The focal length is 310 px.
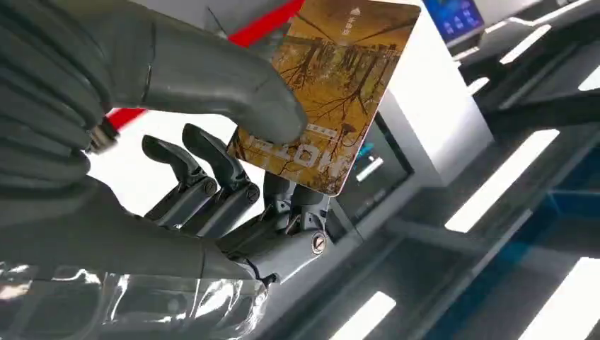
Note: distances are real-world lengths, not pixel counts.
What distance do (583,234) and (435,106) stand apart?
1.702m

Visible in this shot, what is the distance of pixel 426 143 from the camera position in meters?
3.067

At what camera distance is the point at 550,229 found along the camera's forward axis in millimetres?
1928

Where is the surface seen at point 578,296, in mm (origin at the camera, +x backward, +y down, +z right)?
(-1438, 589, 1315)

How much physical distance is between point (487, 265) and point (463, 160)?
1632 mm

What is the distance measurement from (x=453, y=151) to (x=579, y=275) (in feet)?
5.927

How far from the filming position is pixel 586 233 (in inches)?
69.53

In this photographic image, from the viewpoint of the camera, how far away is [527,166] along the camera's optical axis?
8.164ft

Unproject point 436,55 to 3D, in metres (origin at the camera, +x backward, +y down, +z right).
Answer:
(-3.097, -1.189, 1.384)

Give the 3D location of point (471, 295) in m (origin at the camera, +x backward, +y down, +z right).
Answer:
(-1.776, 0.724, 0.999)

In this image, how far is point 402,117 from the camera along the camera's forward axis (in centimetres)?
308.5

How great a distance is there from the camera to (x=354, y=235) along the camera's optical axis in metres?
3.183

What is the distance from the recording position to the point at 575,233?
5.926 feet

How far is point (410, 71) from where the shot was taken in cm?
301.2

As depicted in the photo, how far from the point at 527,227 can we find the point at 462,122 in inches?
61.89

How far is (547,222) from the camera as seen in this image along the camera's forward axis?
195.5 centimetres

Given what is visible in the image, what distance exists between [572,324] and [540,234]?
0.713 m

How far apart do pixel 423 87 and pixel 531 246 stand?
1.761m
